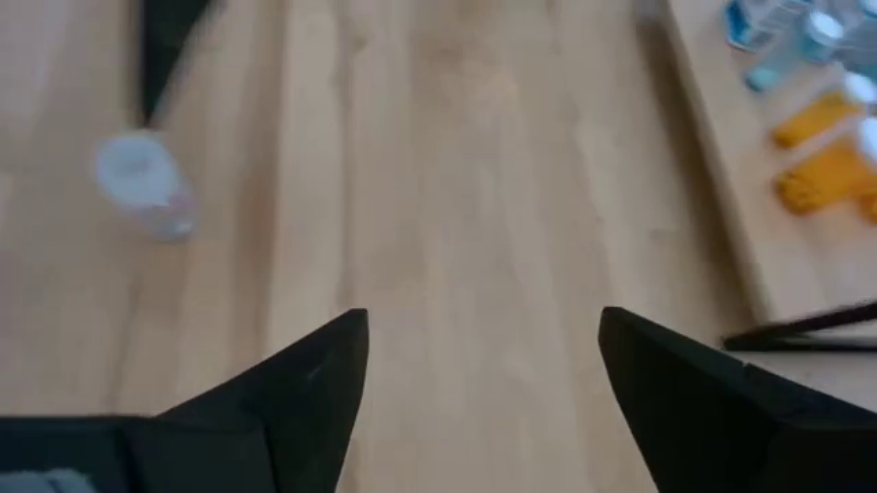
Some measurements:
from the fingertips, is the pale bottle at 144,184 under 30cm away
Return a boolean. true
